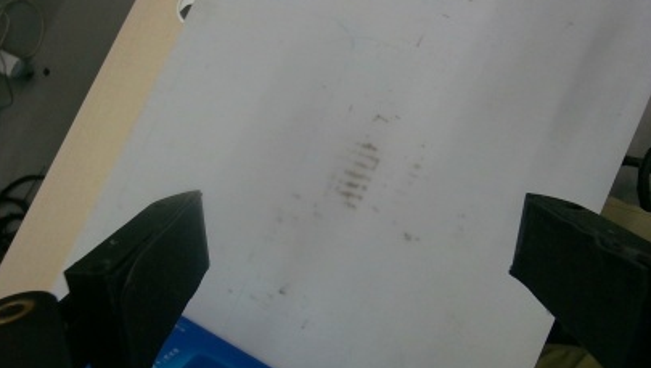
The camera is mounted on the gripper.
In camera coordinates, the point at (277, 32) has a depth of 0.40 m.
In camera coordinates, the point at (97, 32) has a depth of 1.18 m.
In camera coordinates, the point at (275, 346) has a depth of 0.37 m.
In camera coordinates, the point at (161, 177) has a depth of 0.40 m.
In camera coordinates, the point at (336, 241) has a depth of 0.37 m.
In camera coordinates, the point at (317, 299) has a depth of 0.37 m.
